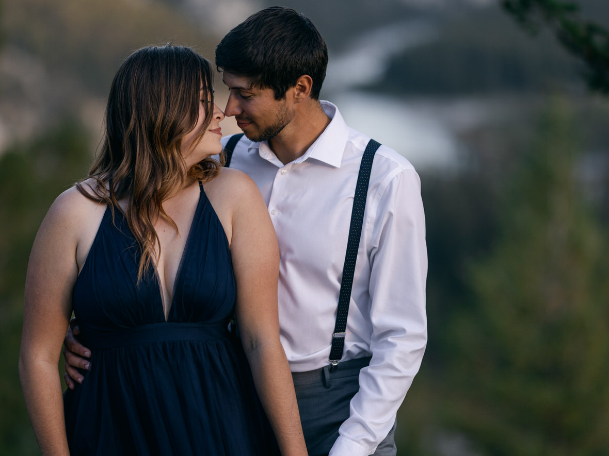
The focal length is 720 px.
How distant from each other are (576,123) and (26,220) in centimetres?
2843

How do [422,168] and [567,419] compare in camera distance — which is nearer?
[567,419]

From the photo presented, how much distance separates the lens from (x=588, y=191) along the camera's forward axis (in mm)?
39096

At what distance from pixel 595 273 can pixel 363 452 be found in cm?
3519

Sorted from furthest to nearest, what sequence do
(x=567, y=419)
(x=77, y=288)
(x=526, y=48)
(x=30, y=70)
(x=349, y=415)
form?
1. (x=526, y=48)
2. (x=30, y=70)
3. (x=567, y=419)
4. (x=349, y=415)
5. (x=77, y=288)

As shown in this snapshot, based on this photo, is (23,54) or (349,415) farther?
(23,54)

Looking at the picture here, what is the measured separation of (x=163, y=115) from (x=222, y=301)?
562 mm

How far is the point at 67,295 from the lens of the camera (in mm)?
2017

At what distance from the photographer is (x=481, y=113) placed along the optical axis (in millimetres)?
67793

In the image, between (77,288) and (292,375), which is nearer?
(77,288)

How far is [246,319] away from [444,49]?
55.9m

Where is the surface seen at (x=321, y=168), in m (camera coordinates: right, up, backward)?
(0.06, 0.21, -2.53)

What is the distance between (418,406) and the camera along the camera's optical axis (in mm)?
46432

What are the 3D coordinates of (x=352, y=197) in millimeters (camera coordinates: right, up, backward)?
(161, 105, -2456)

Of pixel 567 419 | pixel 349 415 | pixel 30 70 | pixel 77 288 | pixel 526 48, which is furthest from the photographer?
pixel 526 48

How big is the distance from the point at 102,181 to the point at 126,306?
14.8 inches

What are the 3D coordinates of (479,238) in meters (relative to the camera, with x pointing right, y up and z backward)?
(13.65, -0.85, -56.91)

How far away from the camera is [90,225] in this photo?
204cm

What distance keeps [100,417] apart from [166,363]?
0.87 feet

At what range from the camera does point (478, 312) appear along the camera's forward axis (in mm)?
39022

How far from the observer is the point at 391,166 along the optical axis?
2433mm

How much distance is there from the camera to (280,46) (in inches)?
97.5

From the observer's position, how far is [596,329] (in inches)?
1281
